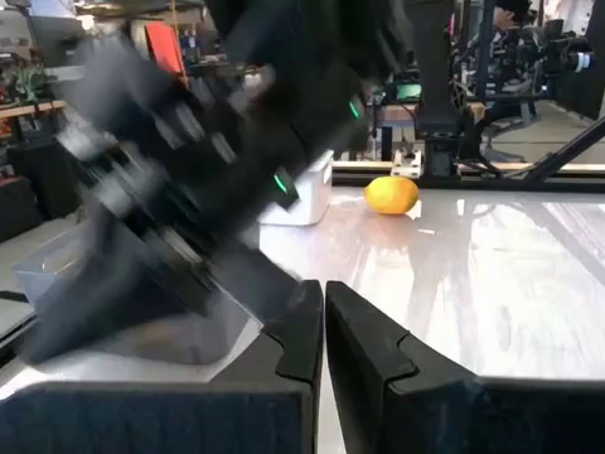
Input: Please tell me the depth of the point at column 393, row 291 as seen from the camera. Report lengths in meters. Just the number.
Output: 0.420
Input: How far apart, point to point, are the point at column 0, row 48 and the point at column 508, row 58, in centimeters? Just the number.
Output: 371.8
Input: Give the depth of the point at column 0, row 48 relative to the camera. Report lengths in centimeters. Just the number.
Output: 322.6
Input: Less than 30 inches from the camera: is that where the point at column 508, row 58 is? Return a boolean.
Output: False
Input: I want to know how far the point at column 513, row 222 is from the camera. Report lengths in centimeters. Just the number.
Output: 55.3
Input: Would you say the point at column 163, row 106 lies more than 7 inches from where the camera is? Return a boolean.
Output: False
